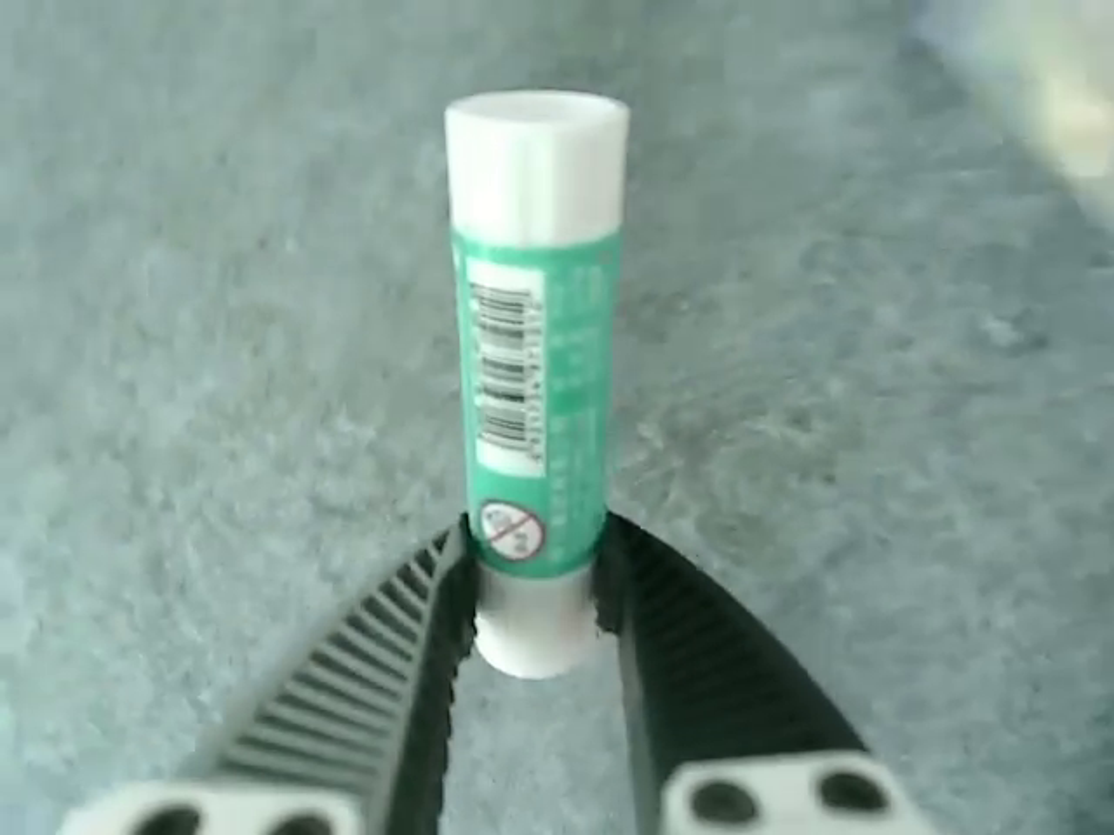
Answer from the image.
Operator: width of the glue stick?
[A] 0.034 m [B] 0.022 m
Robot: [B]
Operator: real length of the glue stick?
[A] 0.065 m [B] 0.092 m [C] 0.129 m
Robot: [B]
